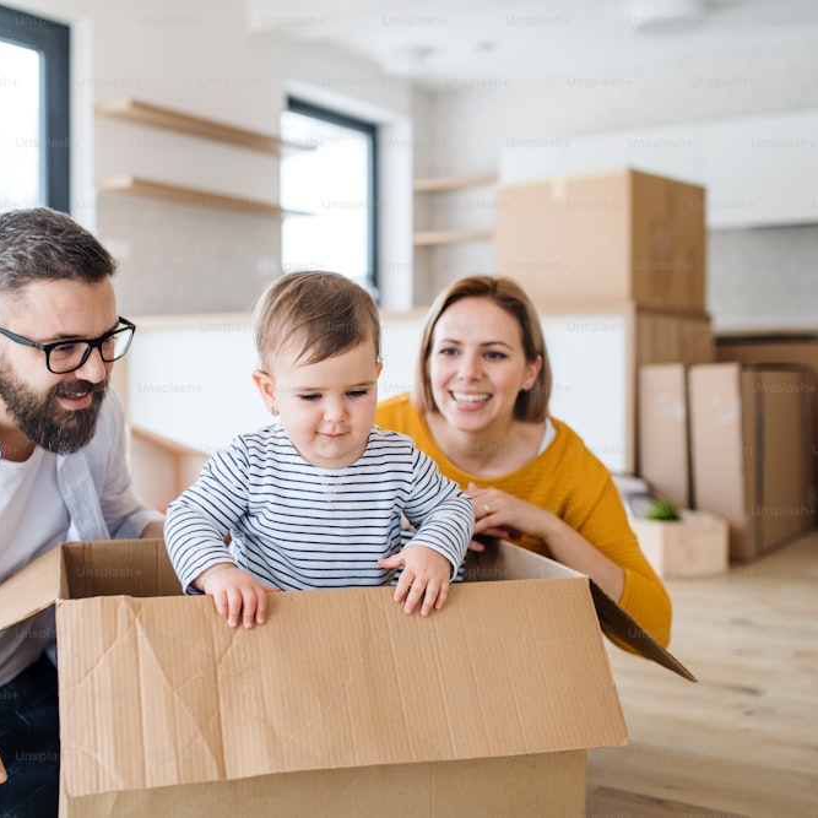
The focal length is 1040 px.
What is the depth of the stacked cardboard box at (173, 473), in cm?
379.7
